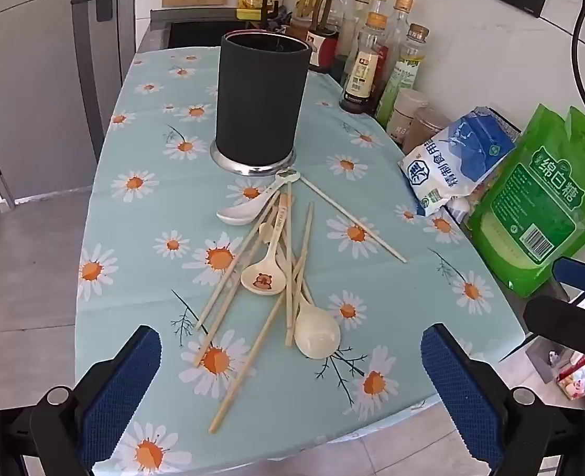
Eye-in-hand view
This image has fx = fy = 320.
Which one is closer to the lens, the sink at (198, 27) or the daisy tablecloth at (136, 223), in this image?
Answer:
The daisy tablecloth
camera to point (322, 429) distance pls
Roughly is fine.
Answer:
22 centimetres
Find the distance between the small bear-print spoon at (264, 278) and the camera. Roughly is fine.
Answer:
31 centimetres
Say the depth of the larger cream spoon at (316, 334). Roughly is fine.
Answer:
27 centimetres
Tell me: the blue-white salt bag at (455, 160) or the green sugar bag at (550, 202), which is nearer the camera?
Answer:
The green sugar bag
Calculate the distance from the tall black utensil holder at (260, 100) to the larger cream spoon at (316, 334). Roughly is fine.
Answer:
25 centimetres
